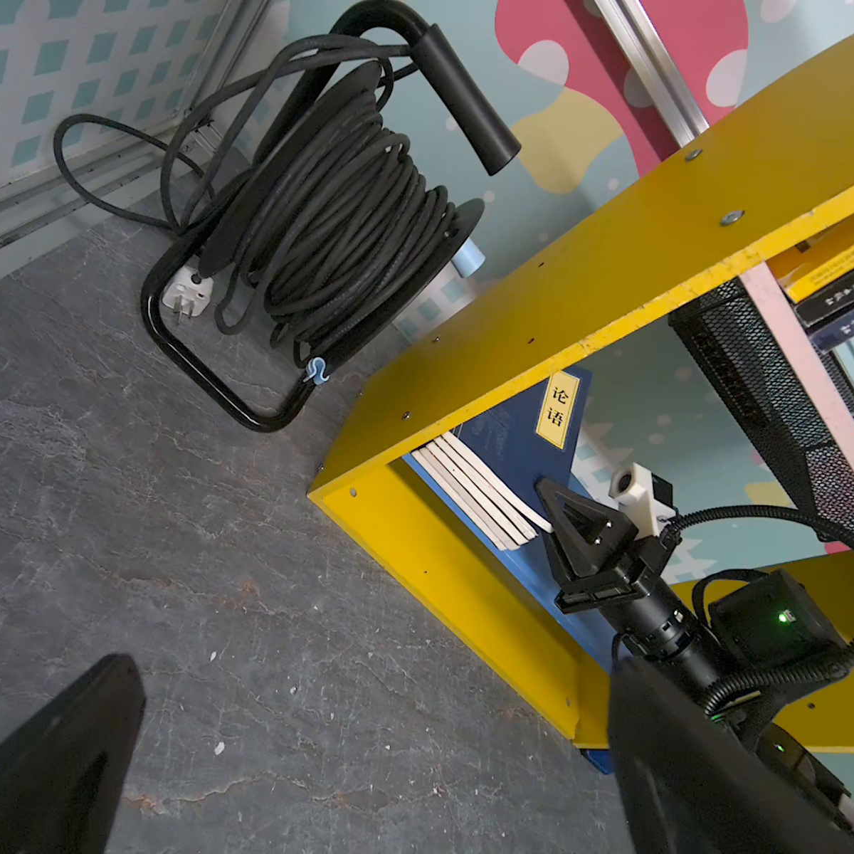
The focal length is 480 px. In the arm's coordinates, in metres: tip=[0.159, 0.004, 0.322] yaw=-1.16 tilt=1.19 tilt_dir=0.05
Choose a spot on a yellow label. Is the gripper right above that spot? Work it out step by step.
Yellow label: at (562, 398)
Where the gripper would land: (26, 731)
Error right in the picture ≈ 0.342 m
Error up in the picture ≈ 0.273 m
Picture right, in the arm's axes = (cos(yaw), sin(yaw)) = (cos(-1.16), sin(-1.16)) = (0.399, -0.917)
Picture up, in the arm's axes = (-sin(yaw), cos(yaw)) = (0.917, 0.399)
Move = error right × picture right + error up × picture up = 0.342 × (0.399, -0.917) + 0.273 × (0.917, 0.399) = (0.387, -0.205) m
Goal = tip + move = (0.159, 0.004) + (0.387, -0.205) = (0.546, -0.201) m
Distance to move = √(0.387² + (-0.205)²) = 0.438 m
Lined up (within 0.02 m)? 0.438 ≥ 0.02, so no
